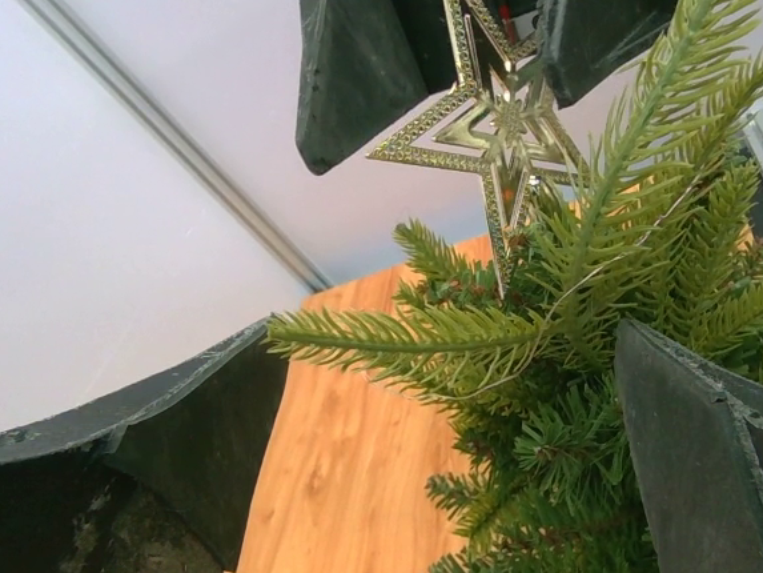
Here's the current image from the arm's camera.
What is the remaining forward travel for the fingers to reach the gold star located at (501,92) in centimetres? 5.1
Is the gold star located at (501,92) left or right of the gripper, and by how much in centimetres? 1.3 to the right
